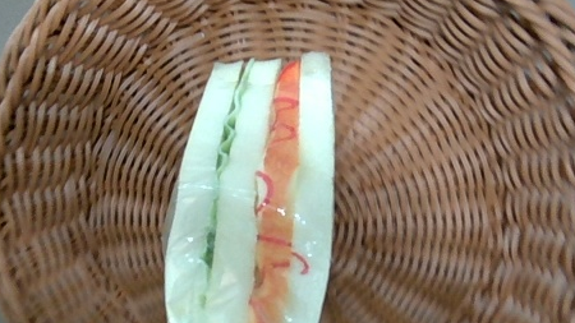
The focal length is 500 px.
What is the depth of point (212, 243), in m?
0.15
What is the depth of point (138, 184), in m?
0.26
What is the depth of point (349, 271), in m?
0.27
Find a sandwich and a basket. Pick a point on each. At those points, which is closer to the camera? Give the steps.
Sandwich: at (249, 289), depth ≈ 14.3 cm
Basket: at (479, 161), depth ≈ 24.6 cm
Depths: 14.3 < 24.6
Answer: sandwich
